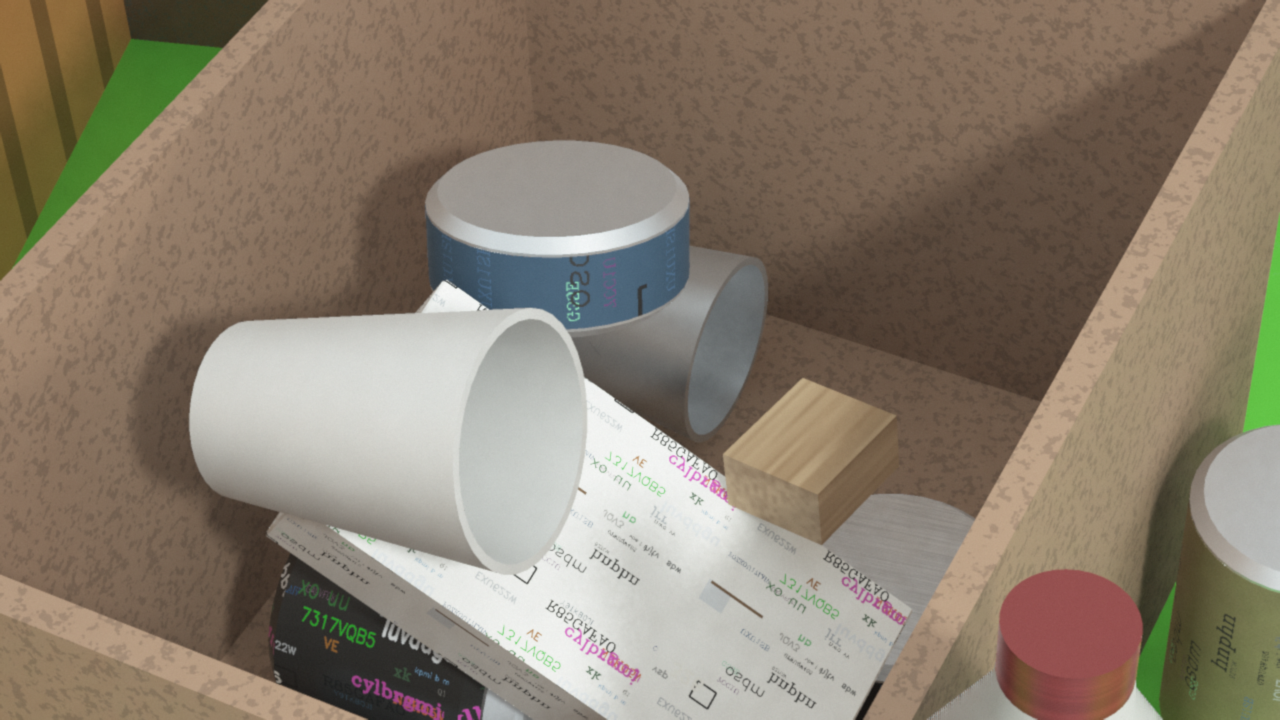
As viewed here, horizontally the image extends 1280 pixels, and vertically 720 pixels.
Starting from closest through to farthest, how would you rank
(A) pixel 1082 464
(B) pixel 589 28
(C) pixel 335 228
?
1. (A) pixel 1082 464
2. (C) pixel 335 228
3. (B) pixel 589 28

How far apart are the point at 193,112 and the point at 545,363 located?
14.3 centimetres

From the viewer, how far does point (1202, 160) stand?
33.03 inches

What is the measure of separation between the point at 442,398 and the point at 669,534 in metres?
0.138

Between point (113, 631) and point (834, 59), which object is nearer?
point (113, 631)

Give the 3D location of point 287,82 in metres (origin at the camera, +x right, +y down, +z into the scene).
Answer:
(-0.114, -0.090, 0.915)

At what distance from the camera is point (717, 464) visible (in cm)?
105.5

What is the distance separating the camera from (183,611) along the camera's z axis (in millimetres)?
960

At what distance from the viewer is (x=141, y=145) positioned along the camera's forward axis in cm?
86.0

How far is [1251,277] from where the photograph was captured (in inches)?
37.81

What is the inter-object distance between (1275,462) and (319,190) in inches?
12.92

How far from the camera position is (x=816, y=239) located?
107.2cm

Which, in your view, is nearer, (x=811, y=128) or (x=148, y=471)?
(x=148, y=471)

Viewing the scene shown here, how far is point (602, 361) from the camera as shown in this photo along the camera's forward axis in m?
1.035

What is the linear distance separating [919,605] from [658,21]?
23.8 cm

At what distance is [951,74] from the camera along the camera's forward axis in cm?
98.7

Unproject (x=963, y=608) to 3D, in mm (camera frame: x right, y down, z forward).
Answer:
(82, 63, 719)

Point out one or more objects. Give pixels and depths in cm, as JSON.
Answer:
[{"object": "cup", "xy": [395, 428], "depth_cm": 77.3}, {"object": "can", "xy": [562, 233], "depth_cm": 87.8}]
